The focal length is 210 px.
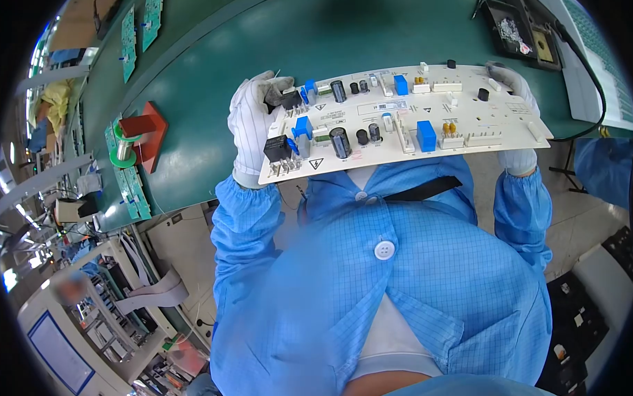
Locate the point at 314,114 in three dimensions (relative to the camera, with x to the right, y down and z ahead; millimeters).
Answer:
(-2, -86, 208)

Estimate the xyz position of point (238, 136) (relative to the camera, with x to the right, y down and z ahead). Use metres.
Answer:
(-0.095, -0.074, 0.239)

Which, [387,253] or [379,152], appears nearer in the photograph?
[379,152]

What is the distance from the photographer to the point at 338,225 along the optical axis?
228 mm

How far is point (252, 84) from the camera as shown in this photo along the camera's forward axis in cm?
21.4

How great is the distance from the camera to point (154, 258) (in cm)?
75.8

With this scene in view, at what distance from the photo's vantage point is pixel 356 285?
0.605 ft

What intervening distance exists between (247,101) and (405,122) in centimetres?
17.1

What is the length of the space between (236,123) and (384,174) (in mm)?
237

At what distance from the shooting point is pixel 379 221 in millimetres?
215

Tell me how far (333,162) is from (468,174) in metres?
0.385

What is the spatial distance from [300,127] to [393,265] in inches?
5.99

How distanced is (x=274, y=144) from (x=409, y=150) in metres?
0.109

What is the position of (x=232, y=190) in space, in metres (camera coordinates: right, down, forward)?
(-0.114, -0.011, 0.275)

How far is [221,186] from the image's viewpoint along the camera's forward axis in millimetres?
290

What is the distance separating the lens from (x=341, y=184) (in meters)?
0.372

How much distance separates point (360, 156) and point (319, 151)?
0.036 meters

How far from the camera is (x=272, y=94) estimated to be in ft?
0.745

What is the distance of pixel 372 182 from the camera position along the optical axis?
0.334 meters
